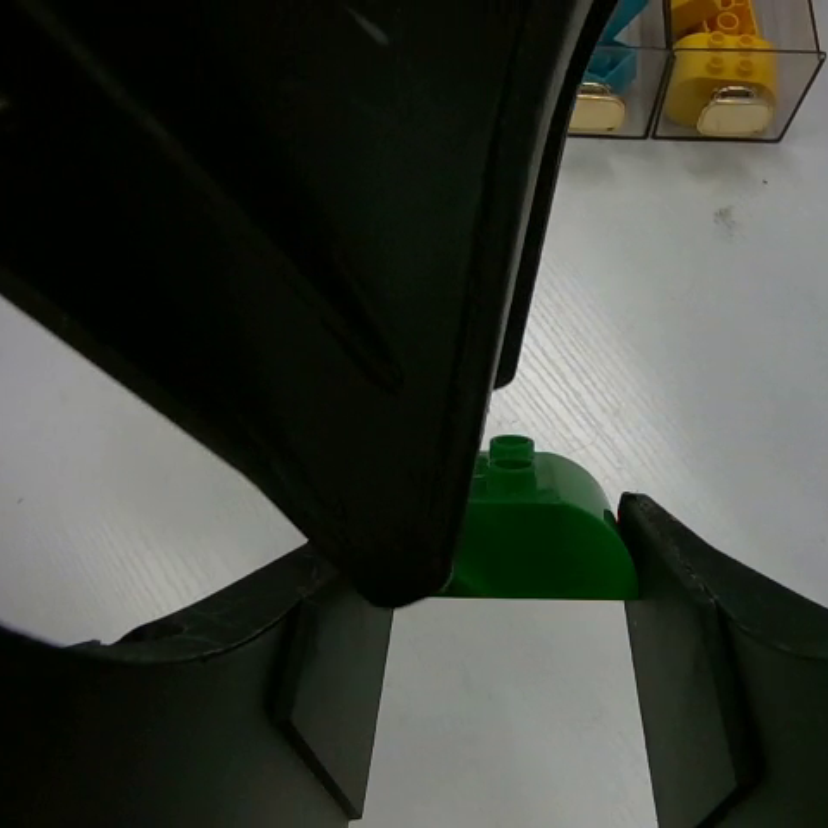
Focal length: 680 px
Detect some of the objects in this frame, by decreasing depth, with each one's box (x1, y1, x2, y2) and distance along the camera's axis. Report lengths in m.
- yellow toy block: [664, 31, 776, 138]; 0.366 m
- clear plastic box: [569, 0, 825, 141]; 0.358 m

